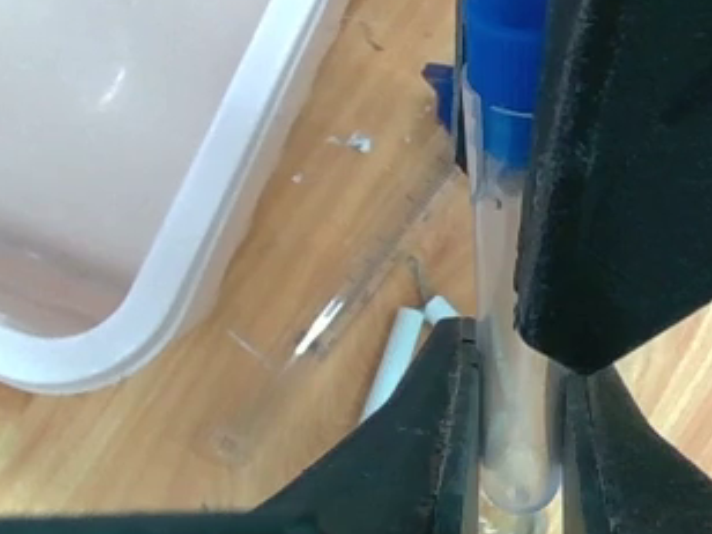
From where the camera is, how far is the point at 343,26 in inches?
16.73

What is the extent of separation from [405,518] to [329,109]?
1.146 ft

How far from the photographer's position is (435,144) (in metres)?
0.414

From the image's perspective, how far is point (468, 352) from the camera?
5.16 inches

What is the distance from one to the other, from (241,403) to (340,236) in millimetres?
76

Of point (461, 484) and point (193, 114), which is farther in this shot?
point (193, 114)

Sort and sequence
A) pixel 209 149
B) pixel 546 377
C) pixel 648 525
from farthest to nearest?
pixel 209 149 → pixel 546 377 → pixel 648 525

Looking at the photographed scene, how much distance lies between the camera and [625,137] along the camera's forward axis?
8.2 centimetres

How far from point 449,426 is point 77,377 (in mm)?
175

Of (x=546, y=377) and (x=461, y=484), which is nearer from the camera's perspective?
(x=461, y=484)

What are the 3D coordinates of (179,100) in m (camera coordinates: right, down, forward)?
(-0.069, -0.068, 0.420)

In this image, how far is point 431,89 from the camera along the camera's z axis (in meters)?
0.418

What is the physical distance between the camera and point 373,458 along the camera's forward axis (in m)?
0.097

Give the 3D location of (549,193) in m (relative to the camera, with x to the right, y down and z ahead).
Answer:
(0.017, -0.007, 0.087)

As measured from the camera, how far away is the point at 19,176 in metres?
0.419

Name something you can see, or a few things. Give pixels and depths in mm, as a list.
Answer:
- pink bin (227, 165): 267 mm

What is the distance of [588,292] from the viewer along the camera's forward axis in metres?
0.095

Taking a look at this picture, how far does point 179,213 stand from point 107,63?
18.1 centimetres
